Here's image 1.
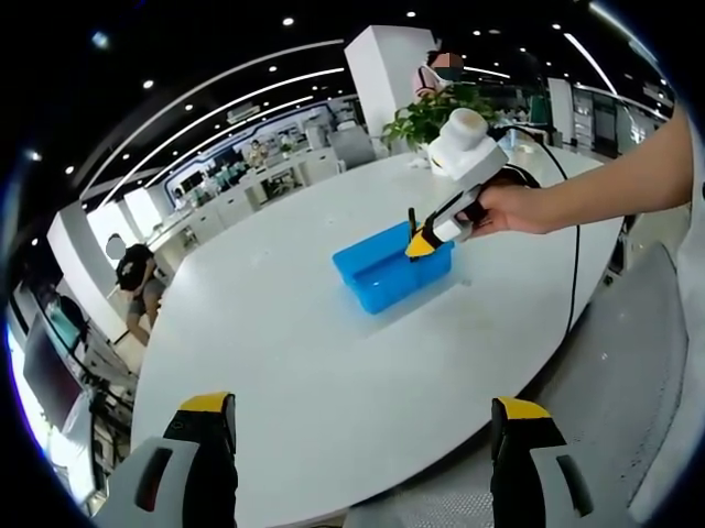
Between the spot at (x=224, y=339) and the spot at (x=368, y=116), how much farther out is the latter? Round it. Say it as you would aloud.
two hundred thirty-five centimetres
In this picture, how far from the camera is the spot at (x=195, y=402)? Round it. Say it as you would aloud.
eight centimetres
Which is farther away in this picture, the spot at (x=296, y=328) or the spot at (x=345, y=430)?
the spot at (x=296, y=328)
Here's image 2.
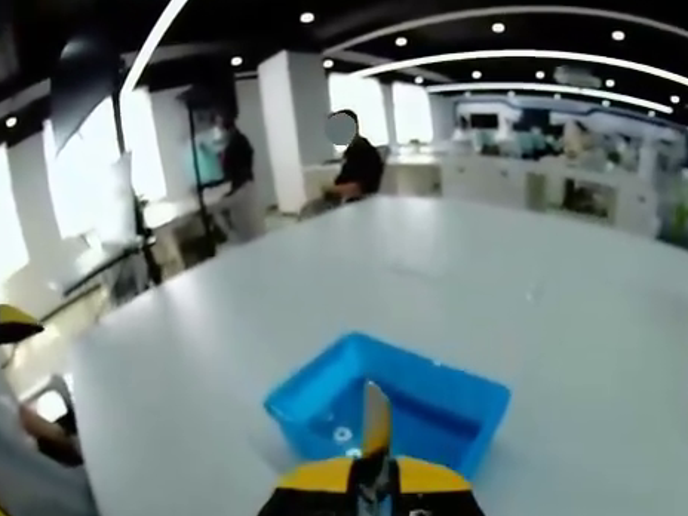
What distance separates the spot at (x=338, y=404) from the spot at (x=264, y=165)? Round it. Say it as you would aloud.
four hundred sixty-six centimetres
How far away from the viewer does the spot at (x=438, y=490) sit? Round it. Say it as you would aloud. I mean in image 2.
seven centimetres
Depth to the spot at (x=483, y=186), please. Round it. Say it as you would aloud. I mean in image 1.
twenty-one centimetres
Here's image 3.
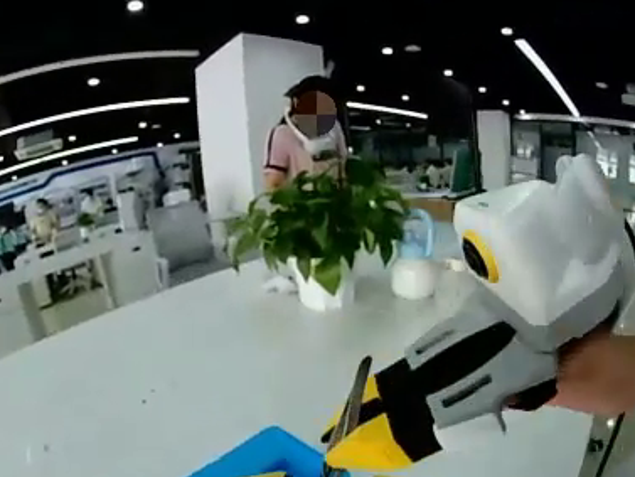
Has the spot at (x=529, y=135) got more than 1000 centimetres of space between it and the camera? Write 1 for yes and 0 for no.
0
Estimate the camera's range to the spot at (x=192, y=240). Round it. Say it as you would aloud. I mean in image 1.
three hundred eleven centimetres
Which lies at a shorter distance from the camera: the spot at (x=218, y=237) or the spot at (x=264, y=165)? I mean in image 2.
the spot at (x=218, y=237)
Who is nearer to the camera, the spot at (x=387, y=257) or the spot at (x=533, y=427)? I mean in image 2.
the spot at (x=533, y=427)
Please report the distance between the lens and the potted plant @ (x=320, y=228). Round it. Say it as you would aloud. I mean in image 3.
sixty-seven centimetres
